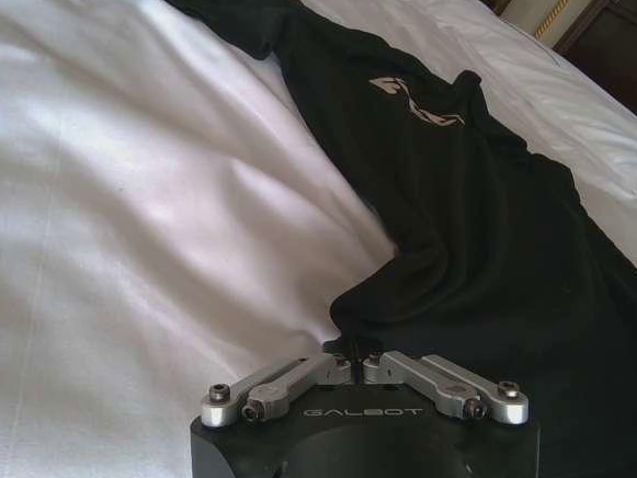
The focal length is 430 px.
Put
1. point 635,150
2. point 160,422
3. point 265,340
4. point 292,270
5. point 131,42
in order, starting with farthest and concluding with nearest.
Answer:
point 635,150 > point 131,42 > point 292,270 > point 265,340 > point 160,422

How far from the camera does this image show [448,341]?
0.254m

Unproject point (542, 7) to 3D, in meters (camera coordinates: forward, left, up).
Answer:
(2.372, -1.236, 1.282)

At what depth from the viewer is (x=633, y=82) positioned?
6.111 ft

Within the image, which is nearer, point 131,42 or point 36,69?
point 36,69

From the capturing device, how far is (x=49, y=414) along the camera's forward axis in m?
0.139

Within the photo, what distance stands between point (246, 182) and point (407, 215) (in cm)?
10.9

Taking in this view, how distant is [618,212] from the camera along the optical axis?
2.255ft

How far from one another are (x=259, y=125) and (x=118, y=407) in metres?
0.213

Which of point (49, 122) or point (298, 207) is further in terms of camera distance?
point (298, 207)

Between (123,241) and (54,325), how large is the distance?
4.8cm

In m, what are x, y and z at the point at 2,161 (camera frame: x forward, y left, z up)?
(0.189, 0.137, 0.033)

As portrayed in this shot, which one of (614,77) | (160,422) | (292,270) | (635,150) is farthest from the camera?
(614,77)

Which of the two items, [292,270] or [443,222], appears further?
[443,222]

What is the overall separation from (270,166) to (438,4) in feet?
5.167

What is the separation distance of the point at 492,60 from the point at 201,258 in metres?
1.299

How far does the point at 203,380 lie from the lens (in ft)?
0.567

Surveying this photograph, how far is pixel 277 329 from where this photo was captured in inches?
8.14

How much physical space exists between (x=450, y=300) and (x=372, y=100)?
0.751 feet

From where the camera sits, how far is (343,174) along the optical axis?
0.305 metres

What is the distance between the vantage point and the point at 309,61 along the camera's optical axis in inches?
14.85

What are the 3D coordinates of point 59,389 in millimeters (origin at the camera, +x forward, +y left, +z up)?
(145, 87, -51)

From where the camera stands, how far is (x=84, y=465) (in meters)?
0.135
